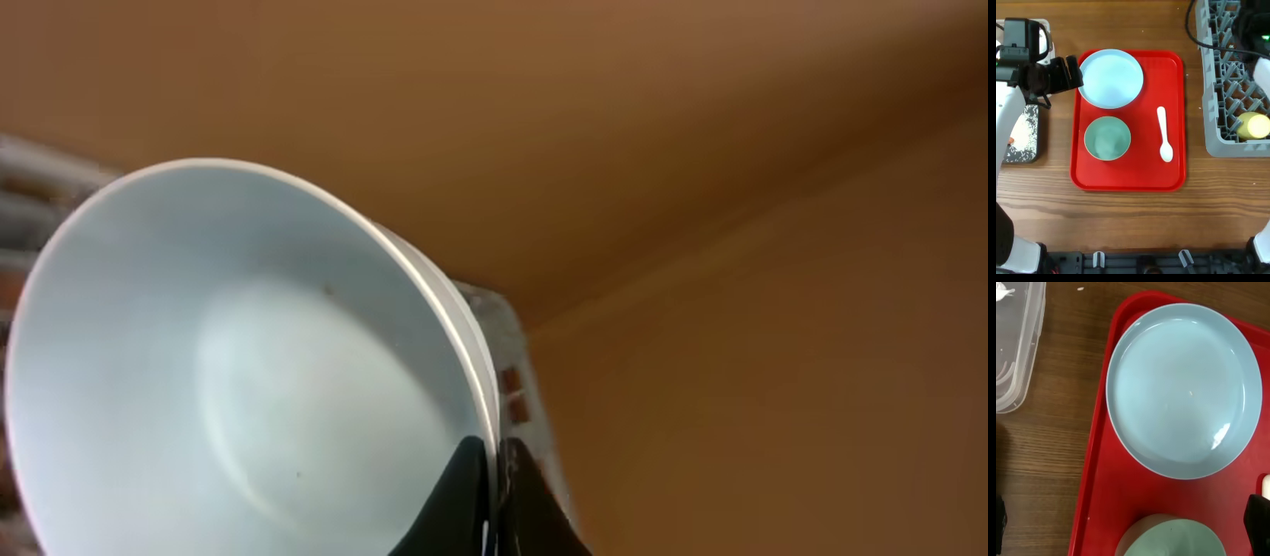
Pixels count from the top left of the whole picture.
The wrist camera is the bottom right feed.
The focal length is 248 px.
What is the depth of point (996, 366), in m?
0.225
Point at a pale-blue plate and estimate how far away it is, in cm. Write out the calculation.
Pixel: (1183, 389)
Edge pixels: (1184, 303), (1184, 479)
Size in pixels = 479 - 303 = 176 px
Real size ≈ 18.6 cm
Depth = focal length × real size / size in pixels = 248 × 18.6 / 176 = 26.2 cm
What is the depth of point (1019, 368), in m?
0.228
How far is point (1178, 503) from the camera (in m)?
0.283
